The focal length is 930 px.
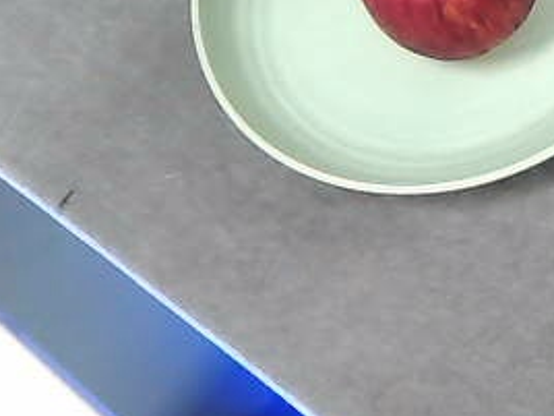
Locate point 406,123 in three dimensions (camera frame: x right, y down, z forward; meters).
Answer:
(0.052, -0.034, 0.378)

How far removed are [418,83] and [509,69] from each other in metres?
0.037

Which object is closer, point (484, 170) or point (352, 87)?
point (484, 170)

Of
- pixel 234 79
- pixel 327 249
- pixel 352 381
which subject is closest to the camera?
pixel 352 381

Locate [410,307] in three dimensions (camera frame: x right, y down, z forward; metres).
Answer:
(0.051, 0.038, 0.351)

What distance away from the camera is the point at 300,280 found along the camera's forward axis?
0.370m

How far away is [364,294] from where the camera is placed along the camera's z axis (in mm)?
359

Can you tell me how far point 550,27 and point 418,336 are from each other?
13.6 cm

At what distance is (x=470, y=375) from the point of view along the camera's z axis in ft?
1.098

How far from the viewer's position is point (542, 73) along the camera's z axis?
1.202 feet

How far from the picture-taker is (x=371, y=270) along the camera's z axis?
0.362 metres

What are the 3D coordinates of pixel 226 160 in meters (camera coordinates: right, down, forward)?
(-0.021, -0.020, 0.400)

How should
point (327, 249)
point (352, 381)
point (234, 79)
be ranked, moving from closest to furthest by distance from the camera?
point (352, 381)
point (327, 249)
point (234, 79)

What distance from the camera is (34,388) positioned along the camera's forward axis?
1.255ft

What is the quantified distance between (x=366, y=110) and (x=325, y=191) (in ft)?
0.124

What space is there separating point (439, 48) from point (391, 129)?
3.9 centimetres

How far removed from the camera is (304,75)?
40.2 cm

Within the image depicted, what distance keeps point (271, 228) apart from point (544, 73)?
0.125m

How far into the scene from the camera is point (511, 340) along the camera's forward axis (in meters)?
0.334

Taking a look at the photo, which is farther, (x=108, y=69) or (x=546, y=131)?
(x=108, y=69)

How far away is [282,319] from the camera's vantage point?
1.200ft

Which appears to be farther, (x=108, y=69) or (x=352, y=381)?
(x=108, y=69)

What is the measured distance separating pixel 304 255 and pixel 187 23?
0.421ft
